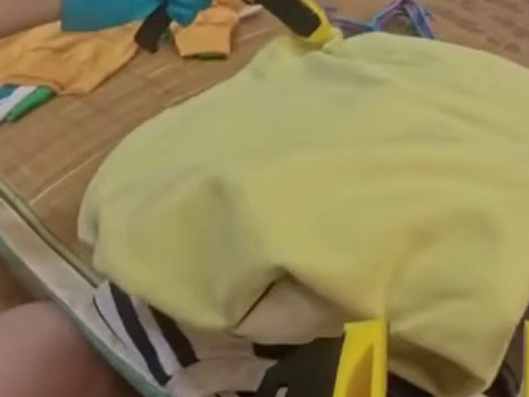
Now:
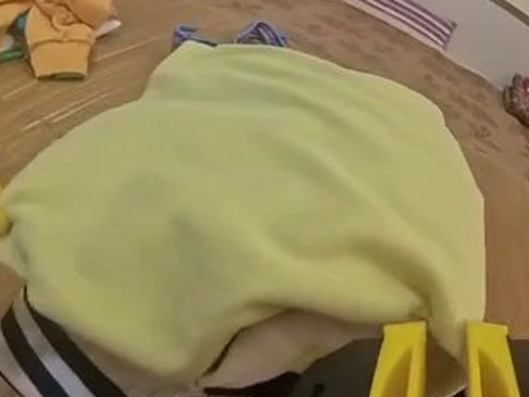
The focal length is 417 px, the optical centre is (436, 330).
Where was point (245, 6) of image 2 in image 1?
out of view
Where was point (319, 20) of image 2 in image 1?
out of view
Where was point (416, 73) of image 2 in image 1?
out of view
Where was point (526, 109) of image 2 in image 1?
out of view
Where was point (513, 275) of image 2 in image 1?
out of view
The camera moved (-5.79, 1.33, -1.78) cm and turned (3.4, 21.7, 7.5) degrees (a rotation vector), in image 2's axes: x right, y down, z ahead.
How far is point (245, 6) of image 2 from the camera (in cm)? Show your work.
Same point in image 1: out of view, so can't triangulate
Estimated depth: about 91.6 cm
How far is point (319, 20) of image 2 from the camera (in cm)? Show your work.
Same point in image 1: out of view, so can't triangulate
Estimated depth: about 113.5 cm
